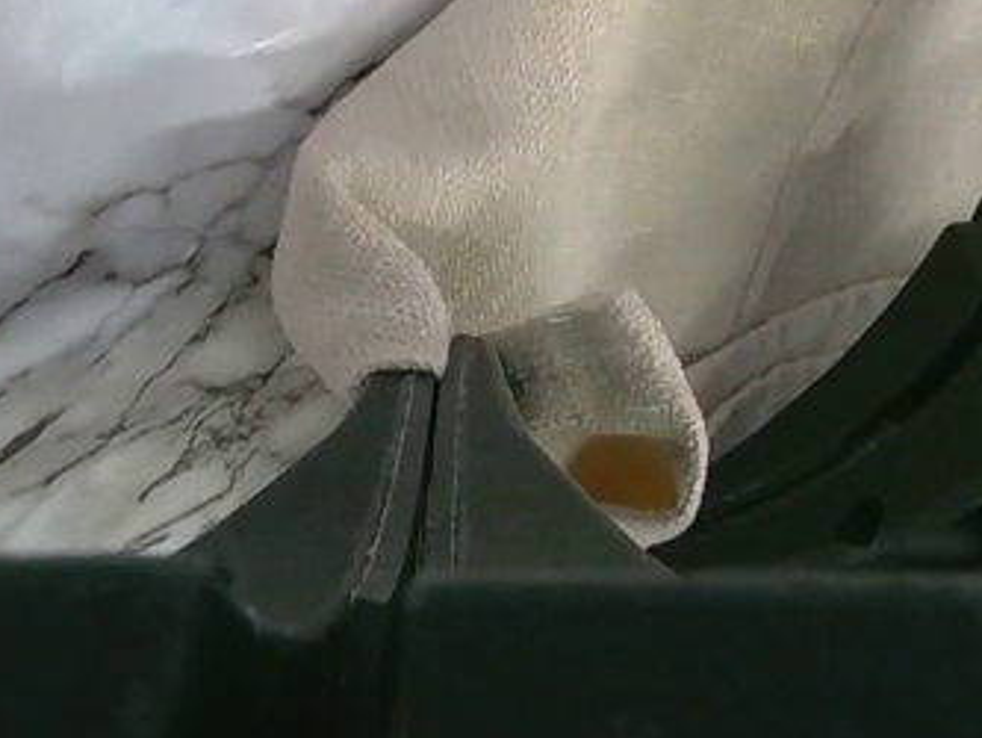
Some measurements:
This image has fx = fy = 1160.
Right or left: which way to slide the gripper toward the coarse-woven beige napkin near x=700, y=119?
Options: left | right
right
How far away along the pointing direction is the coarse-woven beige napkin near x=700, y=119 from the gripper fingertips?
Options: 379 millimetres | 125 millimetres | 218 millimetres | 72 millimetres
72 millimetres
